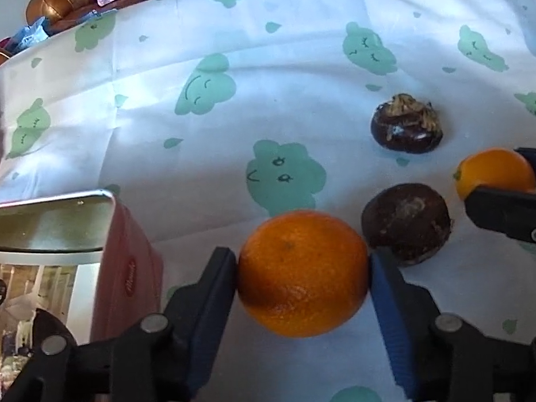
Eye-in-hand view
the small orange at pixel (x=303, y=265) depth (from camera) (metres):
0.107
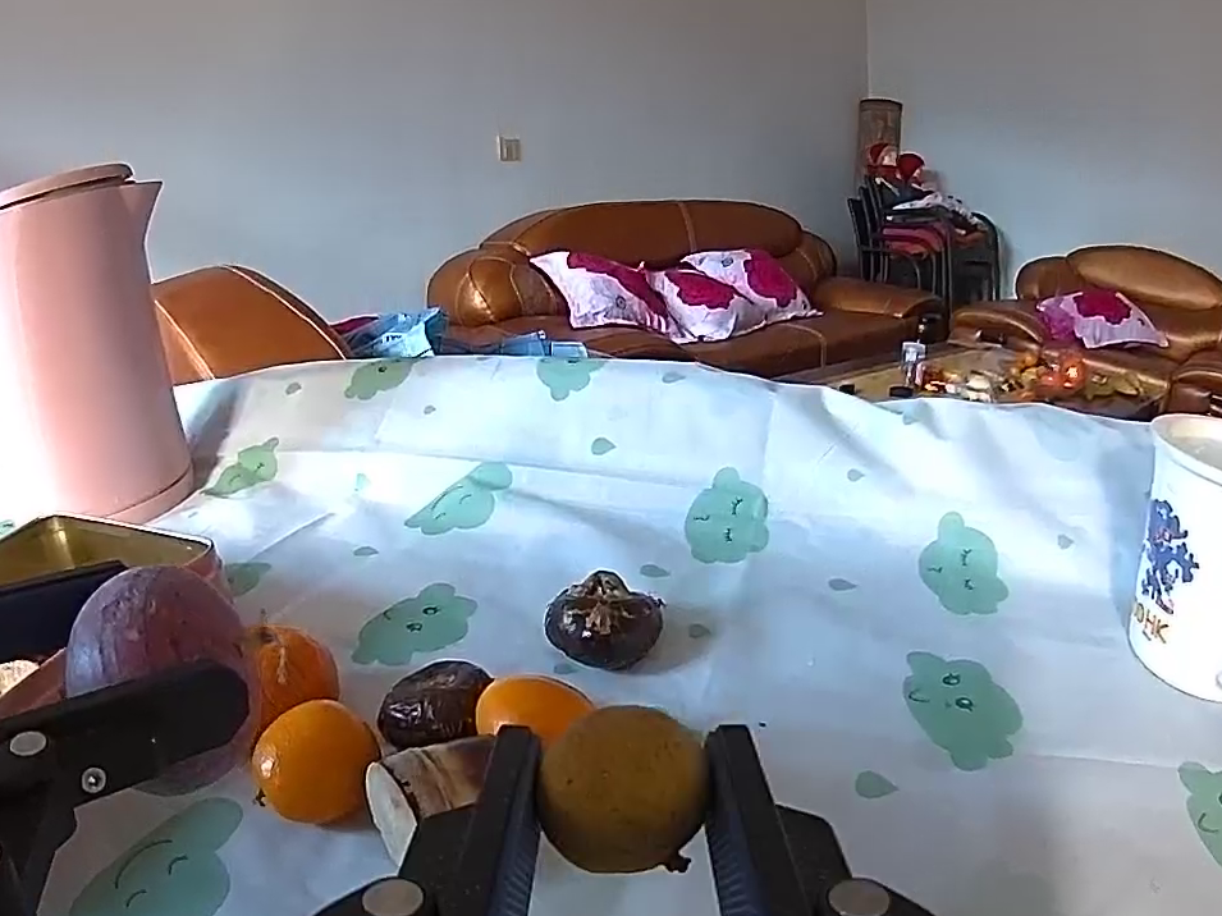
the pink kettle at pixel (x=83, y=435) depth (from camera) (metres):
0.399
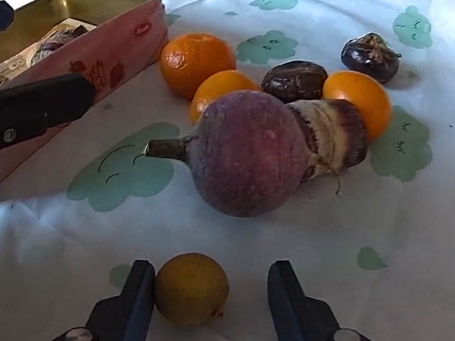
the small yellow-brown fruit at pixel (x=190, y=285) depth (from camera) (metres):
0.103
